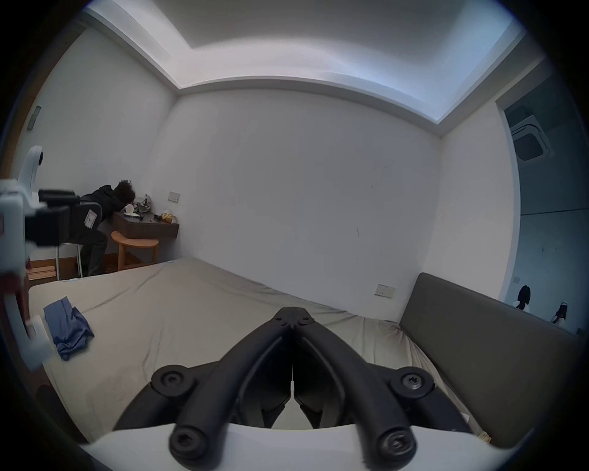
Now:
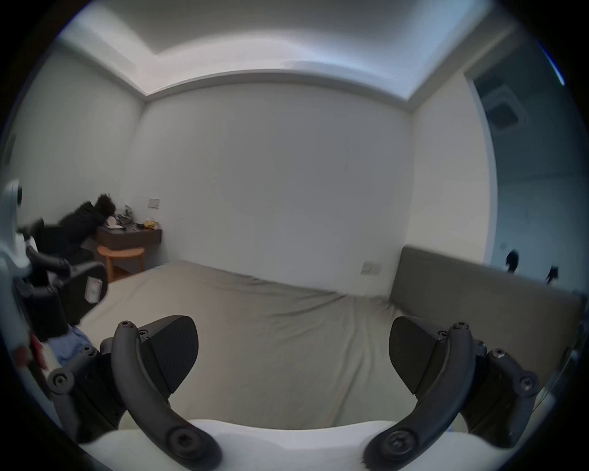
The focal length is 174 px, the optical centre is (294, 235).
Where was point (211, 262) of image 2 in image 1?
[224, 264]
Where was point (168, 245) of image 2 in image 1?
[183, 241]
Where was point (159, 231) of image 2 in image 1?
[176, 225]
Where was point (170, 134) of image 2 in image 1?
[198, 131]
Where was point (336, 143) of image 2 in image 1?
[364, 160]
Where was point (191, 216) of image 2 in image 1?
[210, 215]
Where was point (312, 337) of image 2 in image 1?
hidden
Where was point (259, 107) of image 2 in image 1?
[290, 115]
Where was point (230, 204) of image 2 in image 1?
[251, 209]
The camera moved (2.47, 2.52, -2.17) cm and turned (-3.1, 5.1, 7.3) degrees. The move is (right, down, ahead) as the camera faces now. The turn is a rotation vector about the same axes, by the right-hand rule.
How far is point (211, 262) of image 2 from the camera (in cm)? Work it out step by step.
In image 1: (224, 264)
Lens distortion: too large to triangulate
Estimated depth ≈ 143.1 cm
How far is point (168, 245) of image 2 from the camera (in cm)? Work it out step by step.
In image 1: (183, 241)
Lens distortion: too large to triangulate
Estimated depth ≈ 143.2 cm
